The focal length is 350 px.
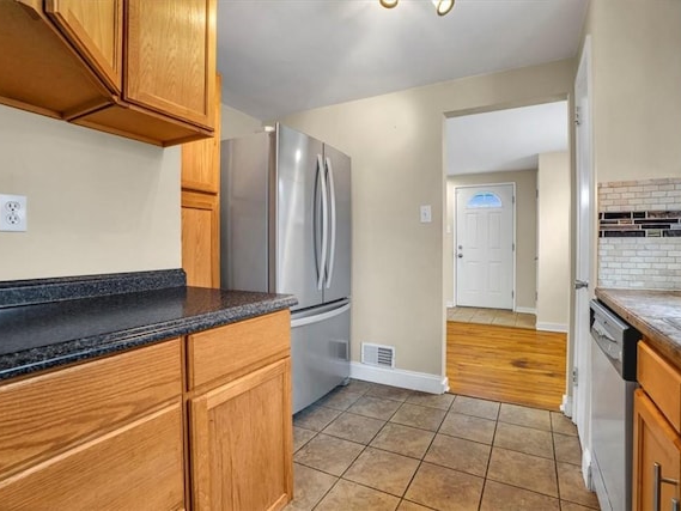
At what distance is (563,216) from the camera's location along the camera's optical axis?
4.27m

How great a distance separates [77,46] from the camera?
0.90 metres

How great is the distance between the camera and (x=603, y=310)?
1265 millimetres

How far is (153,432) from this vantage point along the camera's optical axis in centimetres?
88

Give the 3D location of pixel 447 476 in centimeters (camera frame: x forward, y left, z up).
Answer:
(164, -50, -103)

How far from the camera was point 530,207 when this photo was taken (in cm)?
536

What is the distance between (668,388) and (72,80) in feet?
5.65

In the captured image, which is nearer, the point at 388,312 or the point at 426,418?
the point at 426,418

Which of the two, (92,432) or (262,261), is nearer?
(92,432)

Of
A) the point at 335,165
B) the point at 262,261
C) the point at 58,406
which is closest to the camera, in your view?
the point at 58,406

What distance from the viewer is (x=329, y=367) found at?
250 cm

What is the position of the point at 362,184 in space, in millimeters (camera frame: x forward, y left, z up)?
(2852, -178, 569)

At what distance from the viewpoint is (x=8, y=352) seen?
65 cm

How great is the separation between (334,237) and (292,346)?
2.72 ft

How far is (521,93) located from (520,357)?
7.70 ft

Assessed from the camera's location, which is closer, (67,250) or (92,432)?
(92,432)

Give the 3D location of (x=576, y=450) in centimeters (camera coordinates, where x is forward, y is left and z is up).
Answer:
(182, -123, -101)

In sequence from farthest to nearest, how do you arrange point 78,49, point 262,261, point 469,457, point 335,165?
point 335,165 → point 262,261 → point 469,457 → point 78,49

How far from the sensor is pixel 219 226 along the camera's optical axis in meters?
2.32

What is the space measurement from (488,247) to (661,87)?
14.8 ft

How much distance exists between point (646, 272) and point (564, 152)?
11.3 ft

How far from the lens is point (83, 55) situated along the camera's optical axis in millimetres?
933

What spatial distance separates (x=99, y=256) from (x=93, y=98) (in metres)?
0.56
